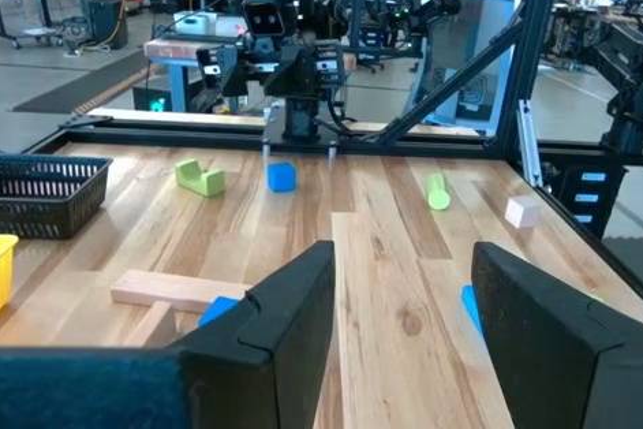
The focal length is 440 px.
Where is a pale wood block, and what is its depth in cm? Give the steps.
Position in the image: (524, 205)
Edge pixels: (505, 212), (539, 212)
Size in pixels = 539 − 505 = 34 px
Actual size ≈ 4.3 cm
Distance = focal length × actual size ÷ size in pixels = 440 × 4.3 ÷ 34 = 55.6 cm
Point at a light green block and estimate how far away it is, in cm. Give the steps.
Position in the image: (206, 183)
Edge pixels: (175, 168), (225, 188)
Size in pixels = √((225 − 175)² + (188 − 168)²) = 54 px
Actual size ≈ 7.0 cm
Distance = focal length × actual size ÷ size in pixels = 440 × 7.0 ÷ 54 = 57.0 cm
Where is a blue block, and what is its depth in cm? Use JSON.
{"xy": [281, 171], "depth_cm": 60.1}
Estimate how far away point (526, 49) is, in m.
0.73
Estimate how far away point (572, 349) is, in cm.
6.5
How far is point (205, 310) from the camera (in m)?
0.34
